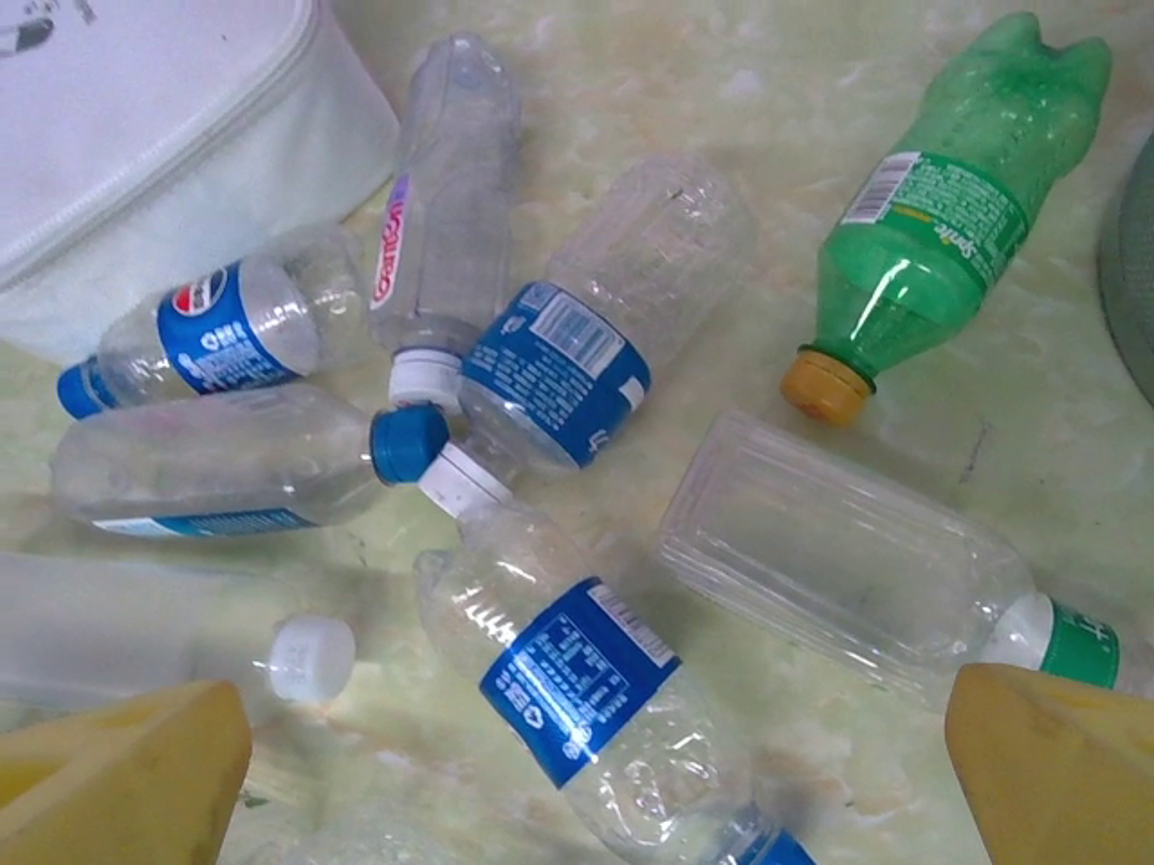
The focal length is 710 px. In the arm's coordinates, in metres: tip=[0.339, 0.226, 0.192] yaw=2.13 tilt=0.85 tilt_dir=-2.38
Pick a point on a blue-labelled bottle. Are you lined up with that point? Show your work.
Blue-labelled bottle: at (586, 694)
Spot straight below the gripper: (693, 715)
Error right in the picture ≈ -0.030 m
Error up in the picture ≈ 0.006 m
Picture right, in the arm's axes = (cos(yaw), sin(yaw)) = (cos(2.13), sin(2.13)) = (-0.531, 0.848)
Picture up, in the arm's axes = (-sin(yaw), cos(yaw)) = (-0.848, -0.531)
Move = error right · picture right + error up · picture up = -0.030 · (-0.531, 0.848) + 0.006 · (-0.848, -0.531) = (0.011, -0.029) m
Goal = tip + move = (0.339, 0.226) + (0.011, -0.029) = (0.350, 0.197) m
Distance to move = √(0.011² + (-0.029)²) = 0.031 m
Lined up (within 0.02 m)? 0.031 ≥ 0.02, so no
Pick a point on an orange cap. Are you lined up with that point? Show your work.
Orange cap: at (828, 386)
Spot straight below the gripper: (693, 715)
Error right in the picture ≈ 0.055 m
Error up in the picture ≈ 0.108 m
Picture right, in the arm's axes = (cos(yaw), sin(yaw)) = (cos(2.13), sin(2.13)) = (-0.531, 0.848)
Picture up, in the arm's axes = (-sin(yaw), cos(yaw)) = (-0.848, -0.531)
Move = error right · picture right + error up · picture up = 0.055 · (-0.531, 0.848) + 0.108 · (-0.848, -0.531) = (-0.121, -0.011) m
Goal = tip + move = (0.339, 0.226) + (-0.121, -0.011) = (0.218, 0.215) m
Distance to move = √((-0.121)² + (-0.011)²) = 0.121 m
Lined up (within 0.02 m)? 0.121 ≥ 0.02, so no
